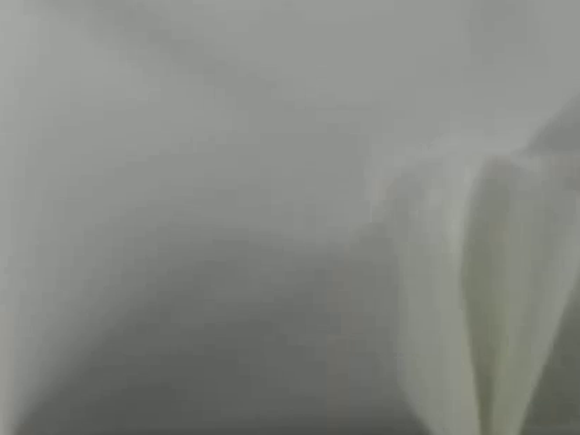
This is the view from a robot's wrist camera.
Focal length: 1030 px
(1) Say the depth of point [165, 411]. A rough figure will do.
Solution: 14 cm or so.
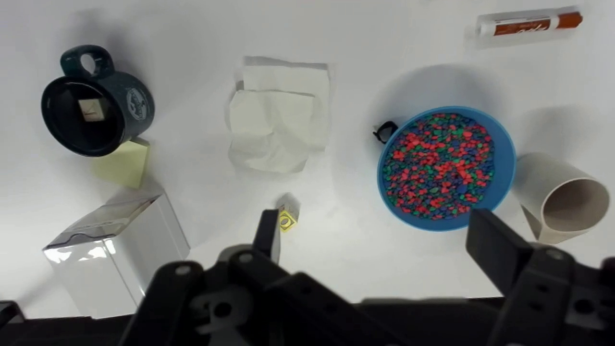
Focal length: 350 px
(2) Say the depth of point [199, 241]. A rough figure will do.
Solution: 62 cm or so.
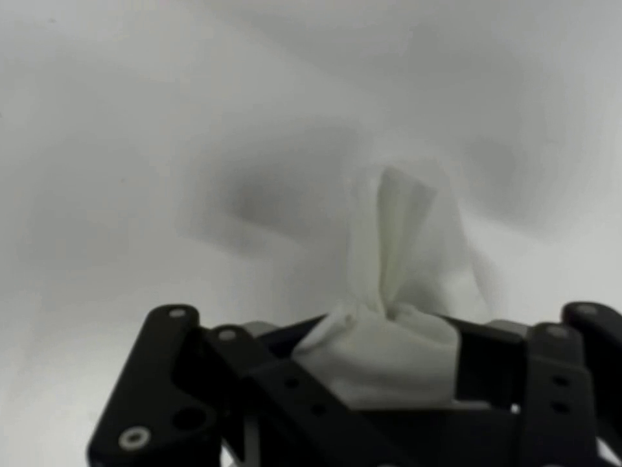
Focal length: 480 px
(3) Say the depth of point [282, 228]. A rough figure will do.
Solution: 19 cm or so.
